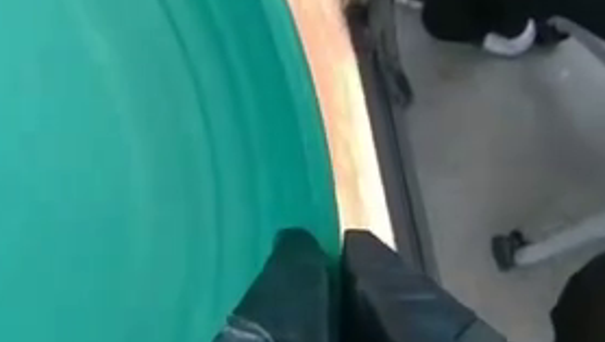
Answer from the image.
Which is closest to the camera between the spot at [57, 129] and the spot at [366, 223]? The spot at [57, 129].
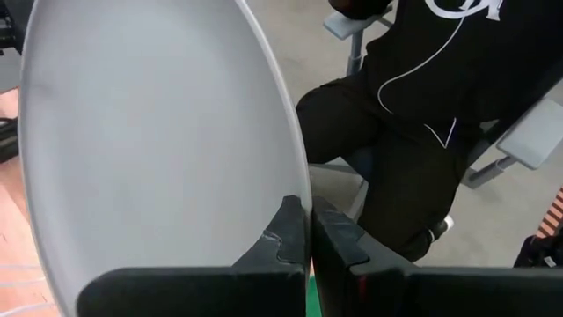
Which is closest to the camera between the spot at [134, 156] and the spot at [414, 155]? The spot at [134, 156].
